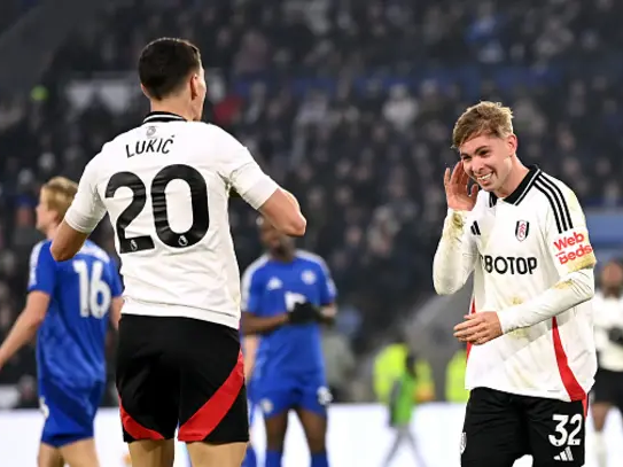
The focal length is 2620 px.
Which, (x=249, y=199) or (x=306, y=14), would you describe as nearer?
(x=249, y=199)

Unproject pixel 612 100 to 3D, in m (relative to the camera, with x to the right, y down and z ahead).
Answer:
(4.96, -2.19, 43.20)

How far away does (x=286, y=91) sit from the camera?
45.1m

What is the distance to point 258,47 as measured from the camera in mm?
46878

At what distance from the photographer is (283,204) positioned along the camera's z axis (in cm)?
789

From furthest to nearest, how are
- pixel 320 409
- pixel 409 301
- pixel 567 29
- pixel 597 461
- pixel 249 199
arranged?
pixel 567 29 > pixel 409 301 > pixel 597 461 > pixel 320 409 > pixel 249 199

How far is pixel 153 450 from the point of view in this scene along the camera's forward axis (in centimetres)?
818

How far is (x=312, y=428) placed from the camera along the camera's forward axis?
53.8 feet

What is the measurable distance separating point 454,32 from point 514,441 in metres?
37.1

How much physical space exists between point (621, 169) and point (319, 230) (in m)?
5.54

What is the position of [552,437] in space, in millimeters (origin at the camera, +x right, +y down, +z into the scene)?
(840, 712, 9138)

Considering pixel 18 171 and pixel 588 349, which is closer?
pixel 588 349

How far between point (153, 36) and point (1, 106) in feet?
12.8

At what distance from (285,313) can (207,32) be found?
31.5 m

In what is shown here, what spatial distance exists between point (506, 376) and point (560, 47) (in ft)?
121

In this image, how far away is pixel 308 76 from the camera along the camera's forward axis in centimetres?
4616

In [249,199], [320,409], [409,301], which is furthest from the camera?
[409,301]

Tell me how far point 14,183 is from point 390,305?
24.8 ft

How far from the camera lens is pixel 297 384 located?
16.5m

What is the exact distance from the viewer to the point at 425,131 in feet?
138

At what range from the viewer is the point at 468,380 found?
376 inches

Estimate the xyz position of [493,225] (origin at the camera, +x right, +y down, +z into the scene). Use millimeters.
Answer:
(652, -29, 9365)

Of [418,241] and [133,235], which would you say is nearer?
[133,235]
